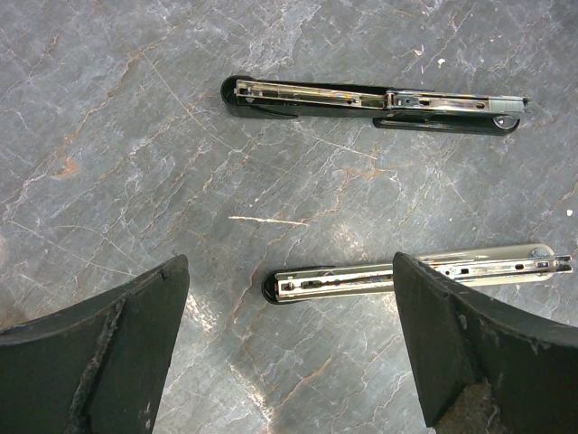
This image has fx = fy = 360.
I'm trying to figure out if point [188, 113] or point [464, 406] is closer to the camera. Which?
point [464, 406]
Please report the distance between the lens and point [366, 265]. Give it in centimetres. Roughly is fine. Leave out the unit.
30
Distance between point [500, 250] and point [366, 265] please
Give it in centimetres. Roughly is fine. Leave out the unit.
14
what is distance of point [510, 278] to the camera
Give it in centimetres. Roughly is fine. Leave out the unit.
33
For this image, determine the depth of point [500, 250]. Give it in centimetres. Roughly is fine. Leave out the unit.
34
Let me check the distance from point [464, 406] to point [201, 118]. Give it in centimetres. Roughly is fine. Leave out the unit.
28
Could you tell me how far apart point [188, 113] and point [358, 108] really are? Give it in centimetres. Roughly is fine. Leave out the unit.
15
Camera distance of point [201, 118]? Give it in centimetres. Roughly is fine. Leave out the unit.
30
